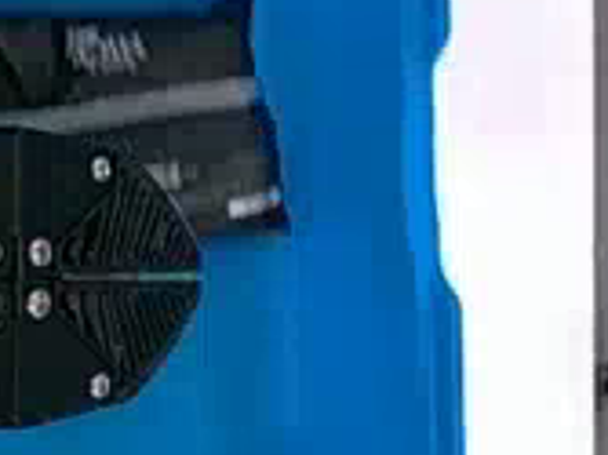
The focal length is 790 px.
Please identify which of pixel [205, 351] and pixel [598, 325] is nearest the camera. Pixel [205, 351]
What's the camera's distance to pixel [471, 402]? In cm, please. About 38.7 centimetres
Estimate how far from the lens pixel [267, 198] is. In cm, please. About 29.1 centimetres
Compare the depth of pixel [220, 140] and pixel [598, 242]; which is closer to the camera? Pixel [220, 140]
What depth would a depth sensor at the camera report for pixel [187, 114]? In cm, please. About 27.1 centimetres
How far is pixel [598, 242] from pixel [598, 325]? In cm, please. About 19.5 centimetres
